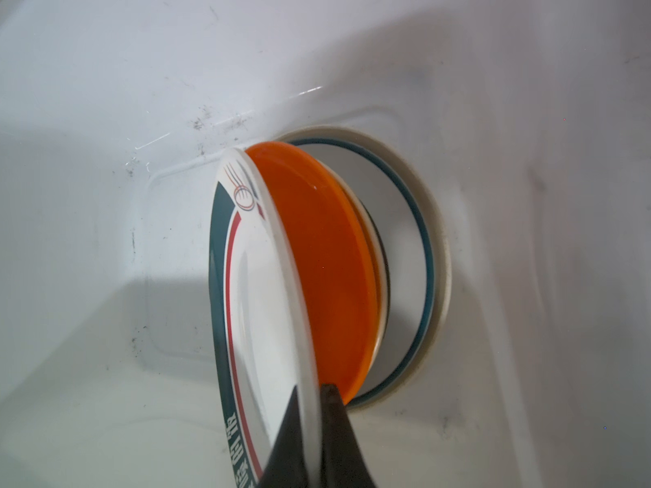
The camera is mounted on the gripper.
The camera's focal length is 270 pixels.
Where along the depth axis is the surface at (226,342), counting from the camera, in centimetres? Leave out the unit.
19.0
i need the depth for the surface at (332,448)
Measure in centimetres. Leave out the unit.
6.3
Need depth of the surface at (128,380) from the camera. Measure in centimetres. Leave out the unit.
32.9
Which object lies further away from the lens, the surface at (51,222) or the surface at (192,38)?
surface at (51,222)
What's the camera depth reading for the surface at (364,110), in centimetres? Leave out the unit.
21.5
How far are the surface at (192,38) and the surface at (69,325) from each other, in centimetres? Leave out the unit.
29.4
Can you tell how far the surface at (69,325) is from the camera, in centimetres? Leave out the unit.
27.5
